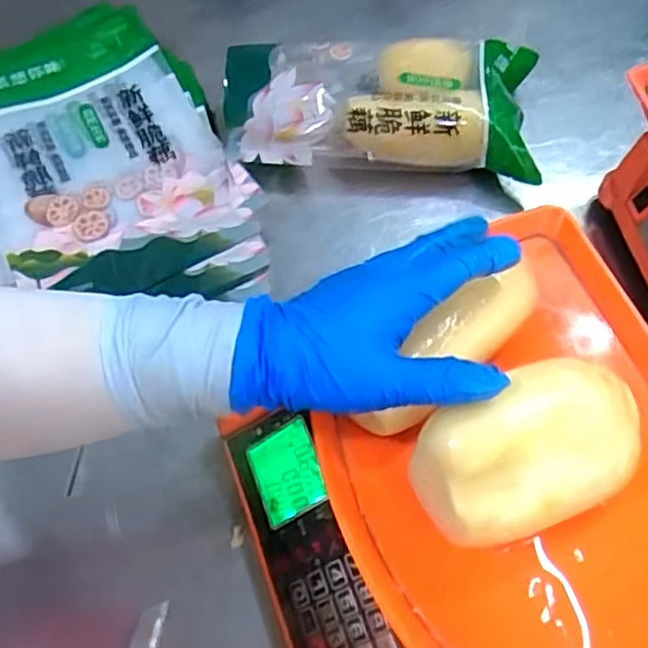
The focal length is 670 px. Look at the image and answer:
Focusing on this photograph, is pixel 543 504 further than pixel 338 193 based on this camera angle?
No

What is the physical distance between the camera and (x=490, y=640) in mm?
356

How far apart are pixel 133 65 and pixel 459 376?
49.8 centimetres

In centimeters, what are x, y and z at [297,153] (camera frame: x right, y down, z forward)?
(-2.4, -15.7, 61.0)

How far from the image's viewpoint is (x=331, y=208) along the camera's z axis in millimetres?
620

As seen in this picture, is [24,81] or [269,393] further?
[24,81]

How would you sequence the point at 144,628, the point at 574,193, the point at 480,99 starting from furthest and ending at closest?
the point at 574,193 > the point at 480,99 > the point at 144,628

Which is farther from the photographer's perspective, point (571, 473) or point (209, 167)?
point (209, 167)

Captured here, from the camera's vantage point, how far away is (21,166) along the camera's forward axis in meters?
0.61

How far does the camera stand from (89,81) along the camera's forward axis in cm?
64.8

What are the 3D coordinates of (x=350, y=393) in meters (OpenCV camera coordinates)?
(0.013, 0.034, 0.330)

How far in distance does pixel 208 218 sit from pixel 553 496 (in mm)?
372

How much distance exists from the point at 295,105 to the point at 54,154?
0.23 m

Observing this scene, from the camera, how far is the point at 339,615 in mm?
416

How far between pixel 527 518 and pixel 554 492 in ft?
0.06

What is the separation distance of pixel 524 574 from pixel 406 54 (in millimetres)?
463

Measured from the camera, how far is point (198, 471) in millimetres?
517

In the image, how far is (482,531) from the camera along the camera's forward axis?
335 millimetres

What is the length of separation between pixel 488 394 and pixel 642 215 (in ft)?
1.09

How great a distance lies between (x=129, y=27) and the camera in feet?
2.22

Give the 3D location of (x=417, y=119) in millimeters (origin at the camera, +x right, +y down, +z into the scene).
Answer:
(83, -180, 582)

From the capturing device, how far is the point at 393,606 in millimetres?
362

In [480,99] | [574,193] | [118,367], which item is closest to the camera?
[118,367]
